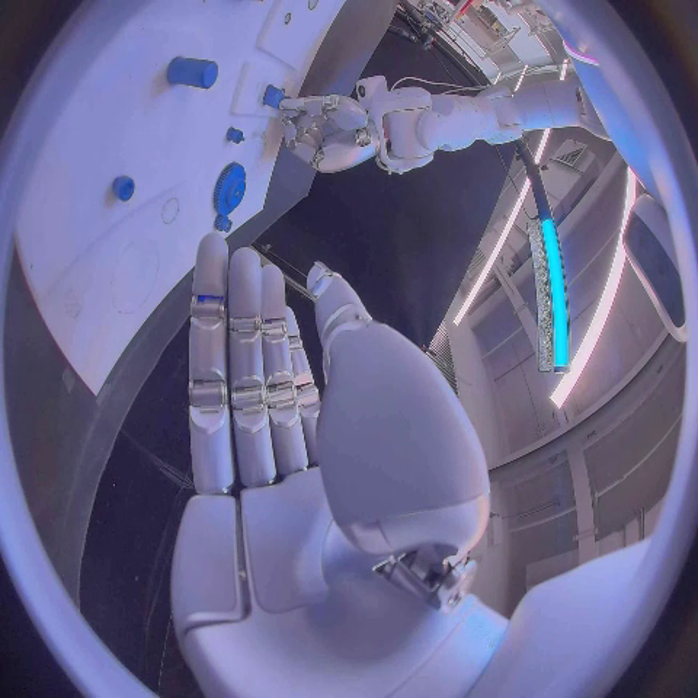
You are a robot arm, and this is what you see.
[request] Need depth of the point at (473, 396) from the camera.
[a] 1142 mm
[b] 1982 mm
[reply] [b] 1982 mm
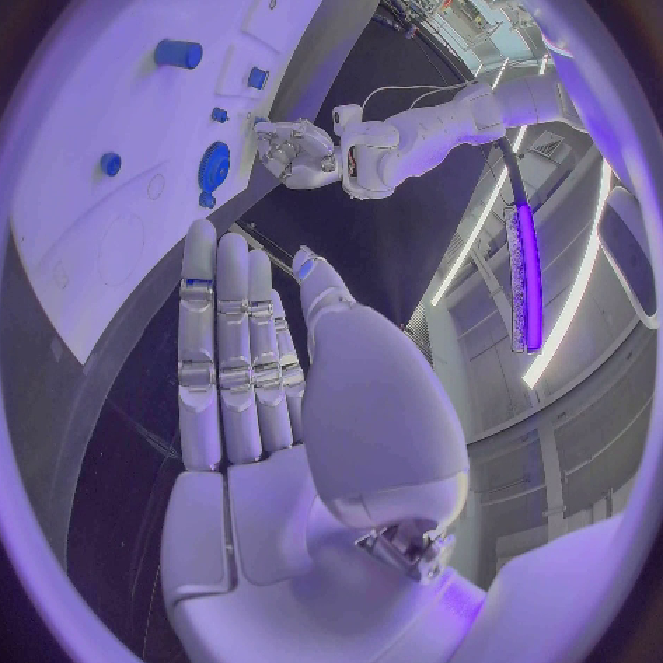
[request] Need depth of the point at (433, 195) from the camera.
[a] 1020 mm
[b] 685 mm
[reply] [a] 1020 mm
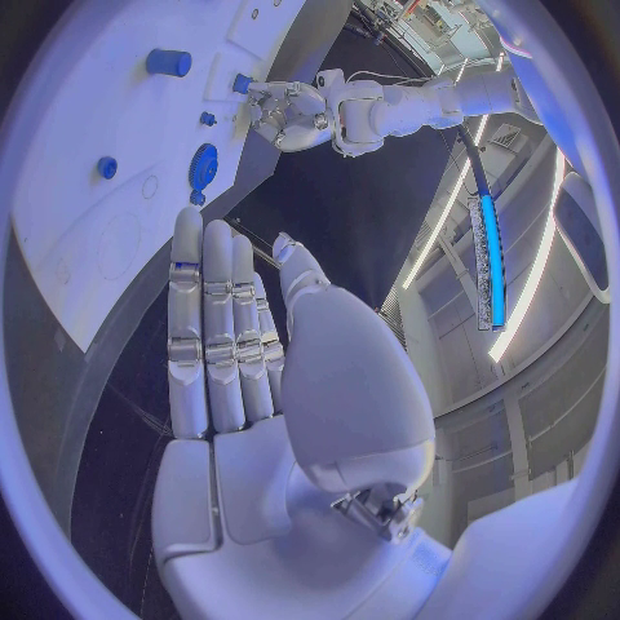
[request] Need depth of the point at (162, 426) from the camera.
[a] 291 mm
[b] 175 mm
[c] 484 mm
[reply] [c] 484 mm
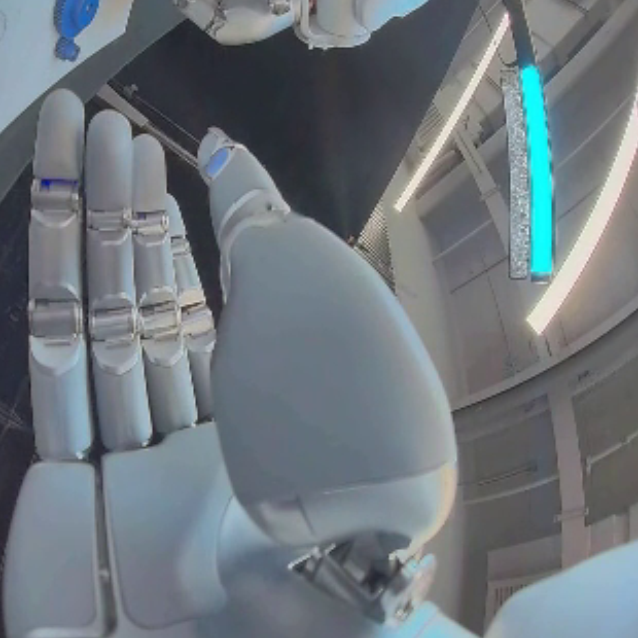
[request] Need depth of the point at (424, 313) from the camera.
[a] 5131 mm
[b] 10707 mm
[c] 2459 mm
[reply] [c] 2459 mm
